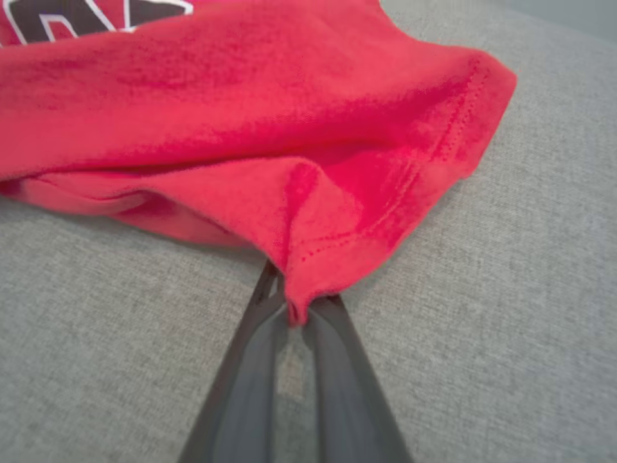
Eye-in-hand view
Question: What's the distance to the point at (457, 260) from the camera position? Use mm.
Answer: 125

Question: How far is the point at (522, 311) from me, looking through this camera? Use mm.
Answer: 118

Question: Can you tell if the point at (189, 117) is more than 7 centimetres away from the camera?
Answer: Yes

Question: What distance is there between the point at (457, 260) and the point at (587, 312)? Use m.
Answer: 0.050

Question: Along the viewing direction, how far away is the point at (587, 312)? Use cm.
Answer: 12.1

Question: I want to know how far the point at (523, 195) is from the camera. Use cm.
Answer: 14.2

